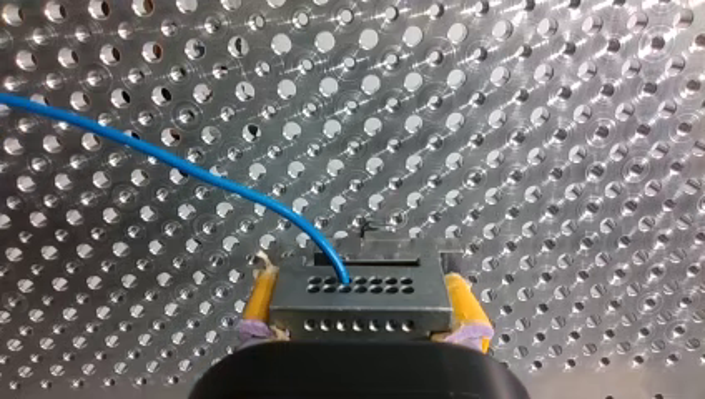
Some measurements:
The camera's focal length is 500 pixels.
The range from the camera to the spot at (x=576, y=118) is 242 millimeters.
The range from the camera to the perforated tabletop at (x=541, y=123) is 243 millimeters.
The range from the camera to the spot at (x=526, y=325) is 290 millimeters.
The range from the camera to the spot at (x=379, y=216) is 263 millimeters.
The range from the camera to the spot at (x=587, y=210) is 260 millimeters.
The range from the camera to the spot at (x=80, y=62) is 235 millimeters.
